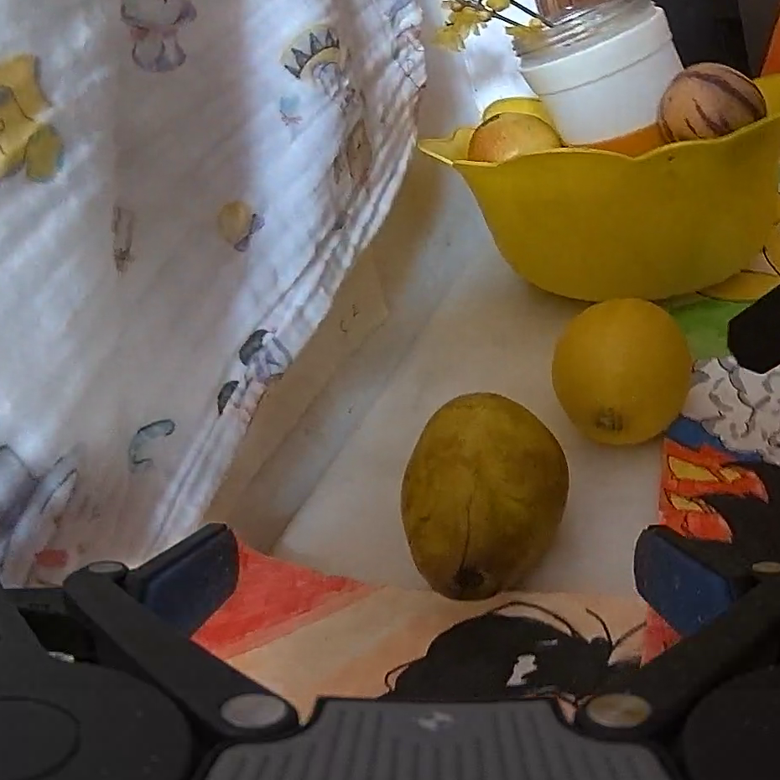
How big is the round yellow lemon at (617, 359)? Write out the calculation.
Physical size ≈ 5.5 cm
Edge pixels: (590, 306), (656, 437)
Size in the image = √((656 − 590)² + (437 − 306)²) = 147 px
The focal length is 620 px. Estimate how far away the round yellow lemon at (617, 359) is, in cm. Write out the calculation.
Depth = focal length × physical size / size in the image = 620 × 5.5 / 147 = 23.2 cm
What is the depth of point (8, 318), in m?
0.11
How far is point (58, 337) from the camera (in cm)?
12.0
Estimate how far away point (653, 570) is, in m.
0.12
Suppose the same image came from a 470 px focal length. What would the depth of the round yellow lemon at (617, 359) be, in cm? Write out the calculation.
Depth = focal length × physical size / size in the image = 470 × 5.5 / 147 = 17.6 cm
